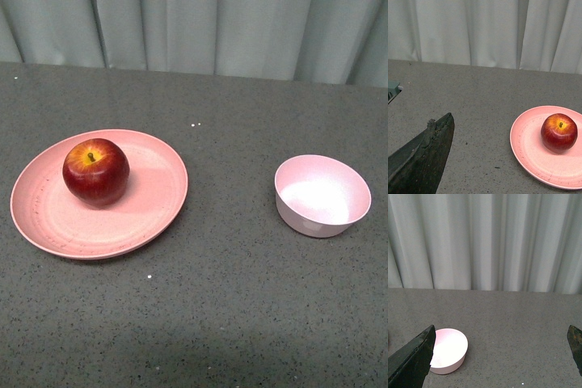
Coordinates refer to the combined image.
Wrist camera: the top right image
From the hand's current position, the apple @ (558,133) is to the right.
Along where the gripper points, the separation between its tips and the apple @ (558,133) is 20.3 centimeters.
